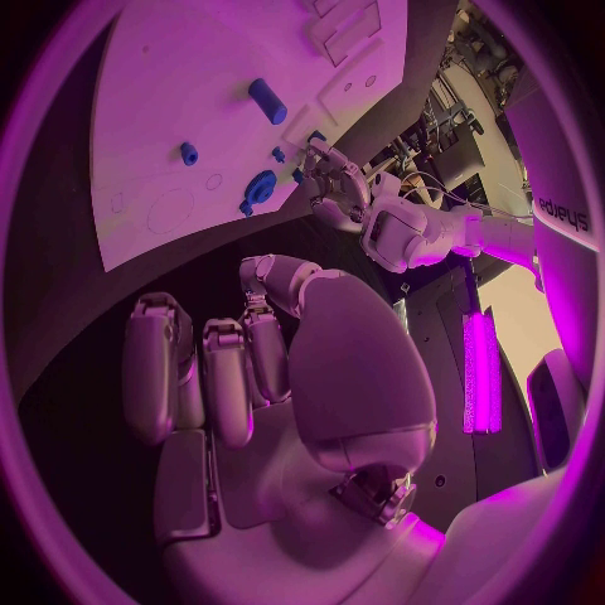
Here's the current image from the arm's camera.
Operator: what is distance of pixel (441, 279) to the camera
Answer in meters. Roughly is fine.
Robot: About 2.12 meters from the camera.
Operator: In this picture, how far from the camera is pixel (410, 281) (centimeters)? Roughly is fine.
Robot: It's about 244 centimeters away.
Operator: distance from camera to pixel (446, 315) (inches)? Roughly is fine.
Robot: That's 65 inches.
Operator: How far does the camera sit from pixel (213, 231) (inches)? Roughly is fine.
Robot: Looks like 12 inches.
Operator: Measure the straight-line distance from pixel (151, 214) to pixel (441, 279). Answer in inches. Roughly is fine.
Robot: It comes to 124 inches.
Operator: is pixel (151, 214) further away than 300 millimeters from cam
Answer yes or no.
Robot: No
